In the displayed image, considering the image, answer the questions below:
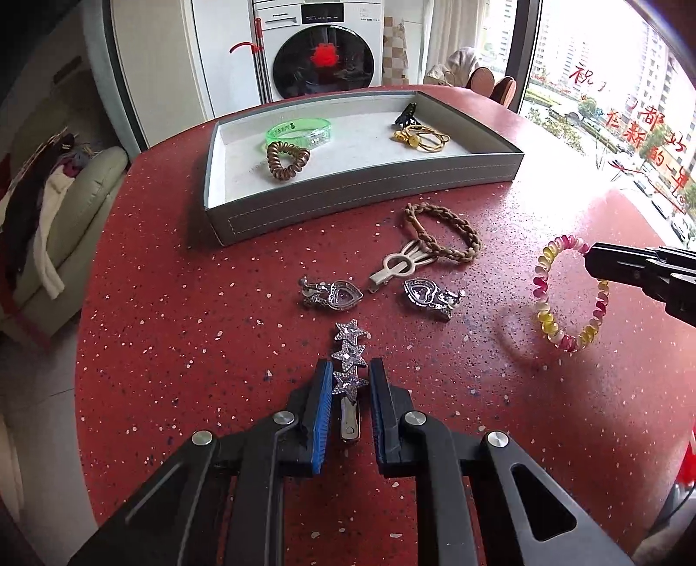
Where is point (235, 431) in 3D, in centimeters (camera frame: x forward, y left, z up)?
(11.2, 5.7, -6.6)

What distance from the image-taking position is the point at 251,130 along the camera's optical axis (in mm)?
275

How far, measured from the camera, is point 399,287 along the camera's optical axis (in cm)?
15.6

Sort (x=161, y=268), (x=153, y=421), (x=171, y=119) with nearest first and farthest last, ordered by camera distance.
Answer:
(x=153, y=421) → (x=161, y=268) → (x=171, y=119)

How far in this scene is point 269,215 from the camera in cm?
16.8

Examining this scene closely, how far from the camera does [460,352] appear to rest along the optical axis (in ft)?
0.44

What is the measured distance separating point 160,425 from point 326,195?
179mm

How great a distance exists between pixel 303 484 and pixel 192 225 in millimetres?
208

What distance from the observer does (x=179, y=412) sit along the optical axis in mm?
116

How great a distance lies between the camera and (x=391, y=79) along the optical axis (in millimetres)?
1081

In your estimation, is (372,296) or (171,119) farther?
(171,119)

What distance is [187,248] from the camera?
18.0cm

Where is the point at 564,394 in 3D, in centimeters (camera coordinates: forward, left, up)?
(11.4, -12.7, -5.7)

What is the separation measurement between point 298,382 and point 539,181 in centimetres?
32.3

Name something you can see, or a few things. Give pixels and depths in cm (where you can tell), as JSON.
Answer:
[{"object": "cream clip", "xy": [400, 265], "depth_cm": 15.9}, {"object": "braided tie", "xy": [444, 234]}, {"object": "silver star hair clip", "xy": [349, 362], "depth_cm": 12.6}, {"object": "grey tray", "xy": [361, 195], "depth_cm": 18.4}, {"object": "black clip", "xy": [407, 112], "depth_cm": 25.6}, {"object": "brown spiral tie", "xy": [287, 158]}]

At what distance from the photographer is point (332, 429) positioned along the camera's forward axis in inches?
4.47

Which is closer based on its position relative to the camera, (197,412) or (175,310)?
(197,412)

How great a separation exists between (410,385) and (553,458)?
0.10 metres
